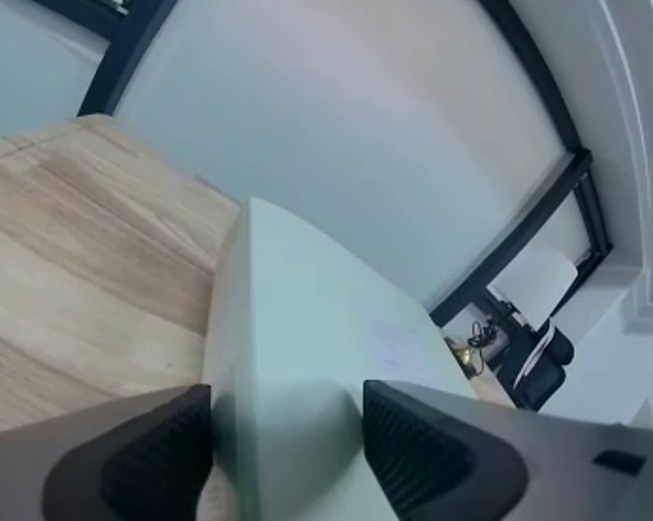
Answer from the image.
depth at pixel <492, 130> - 97.3 cm
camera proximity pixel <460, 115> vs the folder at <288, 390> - The folder at <288, 390>
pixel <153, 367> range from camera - 16.8 cm
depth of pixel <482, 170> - 105.1 cm
